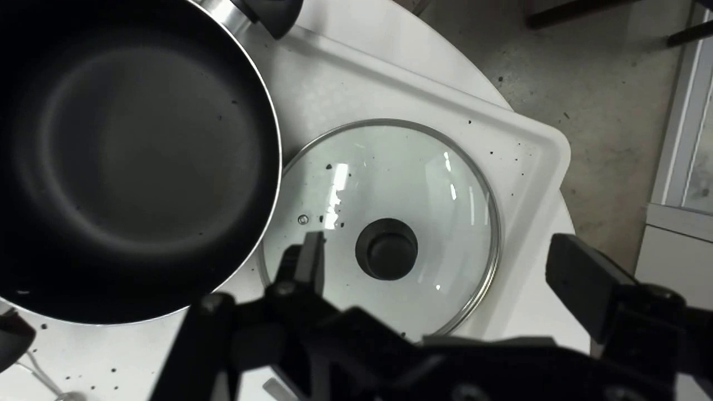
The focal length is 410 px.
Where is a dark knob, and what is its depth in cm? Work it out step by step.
Location: (387, 244)
Edge pixels: (355, 249), (417, 249)
Size in the image = 417 - 355 = 62 px
Physical size ≈ 6.2 cm
Depth = focal length × physical size / size in the image = 410 × 6.2 / 62 = 41.0 cm
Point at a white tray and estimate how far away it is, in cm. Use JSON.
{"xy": [335, 87], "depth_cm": 39.8}
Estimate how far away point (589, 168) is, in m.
1.195
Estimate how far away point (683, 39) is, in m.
1.095
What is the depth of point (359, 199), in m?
0.417
